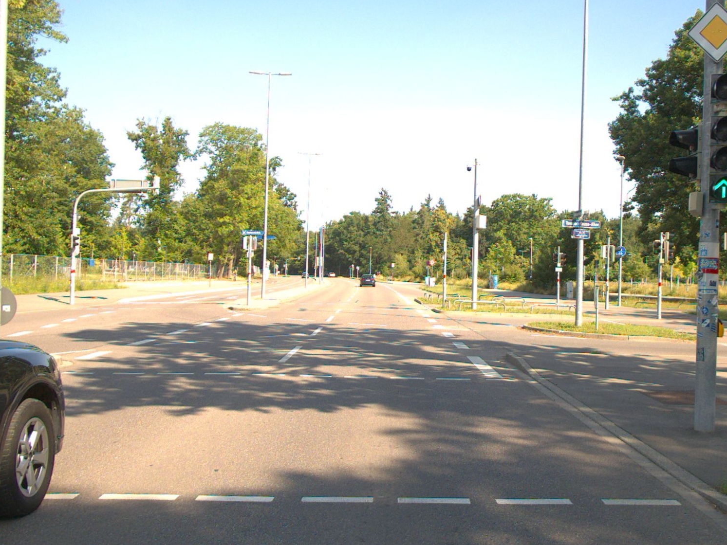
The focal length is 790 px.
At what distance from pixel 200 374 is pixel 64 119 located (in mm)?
50125

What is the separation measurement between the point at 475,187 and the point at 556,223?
9757mm

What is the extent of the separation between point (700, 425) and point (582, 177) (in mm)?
16230

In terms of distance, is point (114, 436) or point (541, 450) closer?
point (541, 450)

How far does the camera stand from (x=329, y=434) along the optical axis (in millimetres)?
7600

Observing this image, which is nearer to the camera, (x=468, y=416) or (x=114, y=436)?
(x=114, y=436)

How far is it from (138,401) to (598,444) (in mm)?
5379

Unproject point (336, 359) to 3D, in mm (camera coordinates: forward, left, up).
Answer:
(14239, 486, -1492)

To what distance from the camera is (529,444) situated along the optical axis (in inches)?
282

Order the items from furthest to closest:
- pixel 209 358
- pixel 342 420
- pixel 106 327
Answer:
pixel 106 327 > pixel 209 358 > pixel 342 420

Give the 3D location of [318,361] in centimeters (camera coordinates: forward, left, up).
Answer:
(1373, 78, -147)

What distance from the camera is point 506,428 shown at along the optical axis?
7.72m

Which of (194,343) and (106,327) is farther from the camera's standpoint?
(106,327)

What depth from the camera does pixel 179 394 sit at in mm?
10011

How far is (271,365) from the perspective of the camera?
13.1 metres

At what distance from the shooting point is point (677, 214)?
48065mm

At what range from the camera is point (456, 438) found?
739 cm

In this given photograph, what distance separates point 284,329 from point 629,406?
45.0 ft

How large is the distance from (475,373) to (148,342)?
27.4 ft

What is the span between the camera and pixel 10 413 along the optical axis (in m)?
4.78

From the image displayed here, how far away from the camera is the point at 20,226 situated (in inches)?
2094

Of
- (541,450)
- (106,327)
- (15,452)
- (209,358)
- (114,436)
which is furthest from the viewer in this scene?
(106,327)

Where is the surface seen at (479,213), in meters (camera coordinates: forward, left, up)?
(32.87, -4.89, 2.38)
